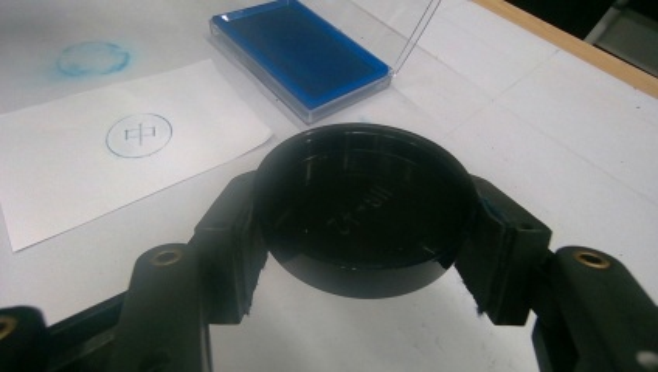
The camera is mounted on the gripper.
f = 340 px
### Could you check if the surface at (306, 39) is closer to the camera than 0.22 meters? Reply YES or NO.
NO.

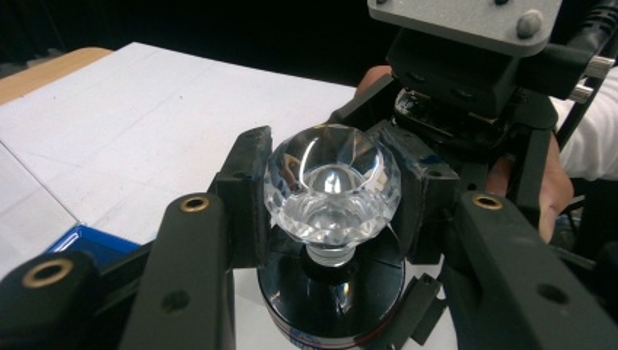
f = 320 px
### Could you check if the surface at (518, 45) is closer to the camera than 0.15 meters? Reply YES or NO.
YES.

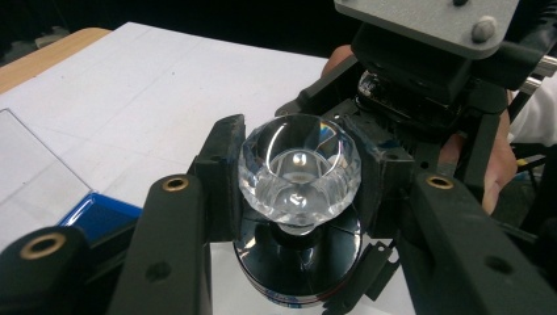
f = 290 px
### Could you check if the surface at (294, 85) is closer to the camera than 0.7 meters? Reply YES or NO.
YES.

